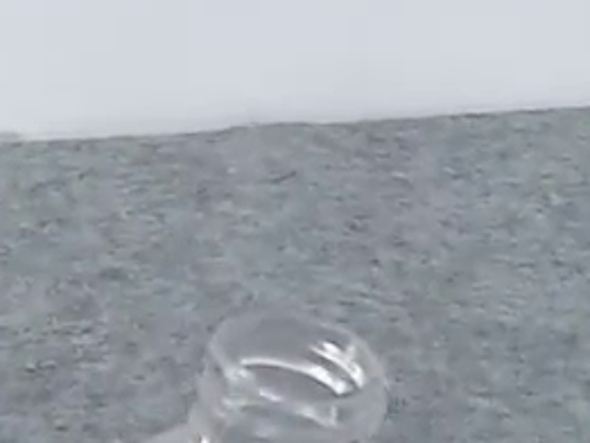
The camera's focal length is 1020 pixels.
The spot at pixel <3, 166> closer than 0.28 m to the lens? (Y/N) N
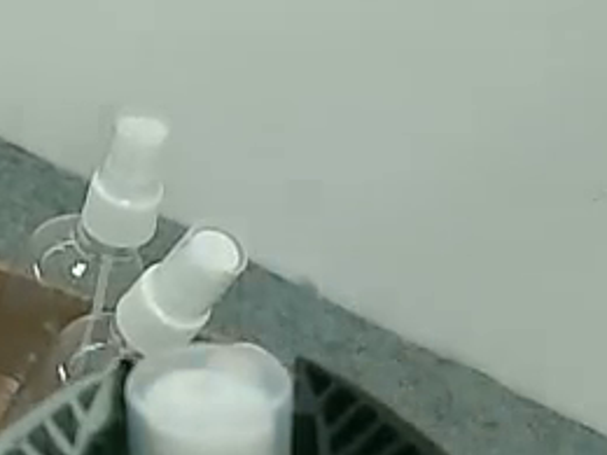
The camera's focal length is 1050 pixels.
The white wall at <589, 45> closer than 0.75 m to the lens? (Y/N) Y
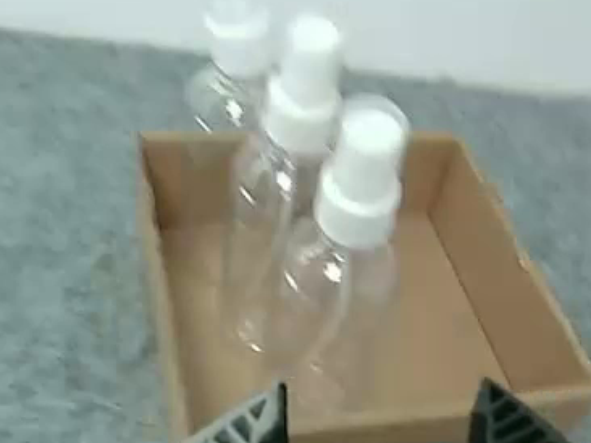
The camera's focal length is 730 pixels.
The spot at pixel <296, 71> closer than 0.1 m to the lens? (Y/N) N
